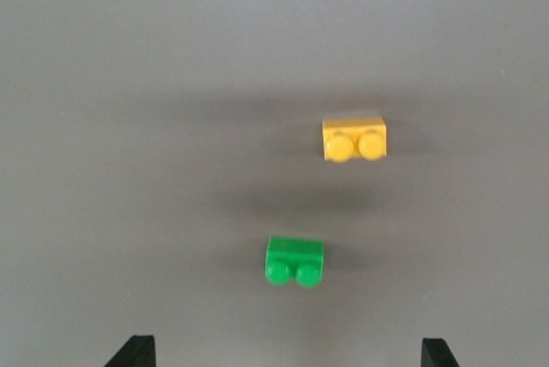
Q: How much left-right adjustment before the fingers are lined up with the block seen at (353, 138)?
A: right 43 millimetres
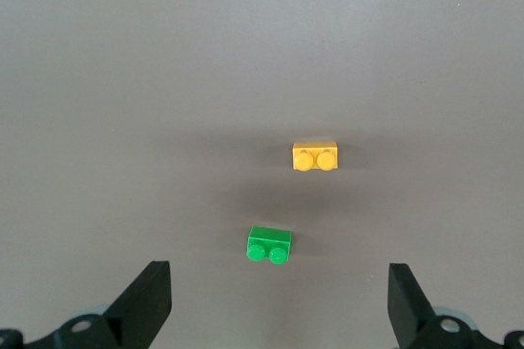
Q: How much left-right adjustment before the fingers are lined up with the yellow block?
A: right 19 millimetres
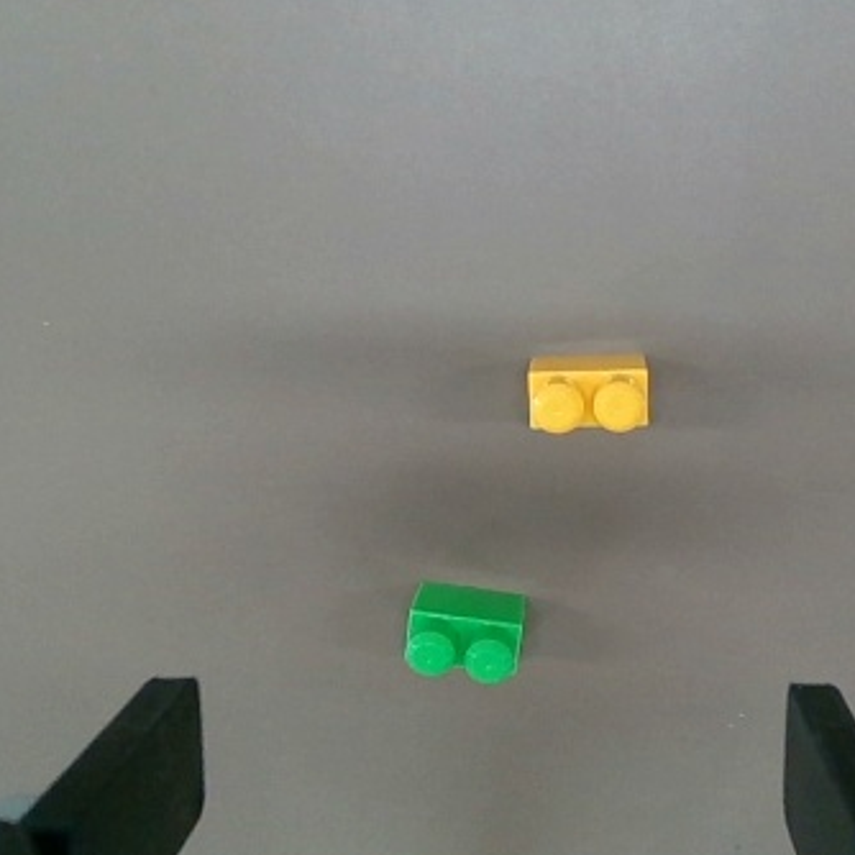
Q: How much left-right adjustment before the fingers are lined up with the green brick?
A: left 45 millimetres
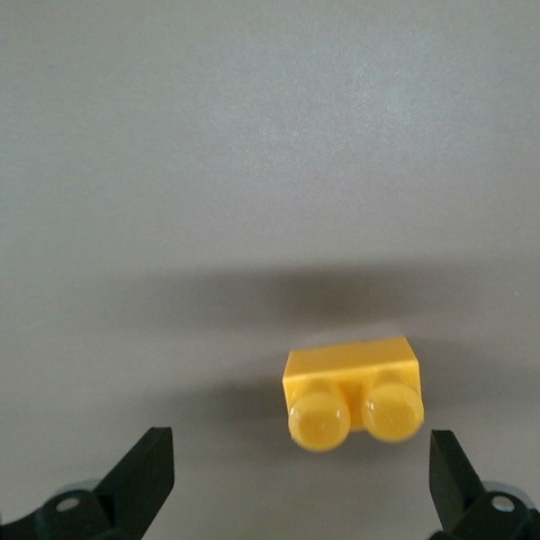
Q: How much left-right adjustment before the fingers are lined up with the block?
A: right 16 millimetres
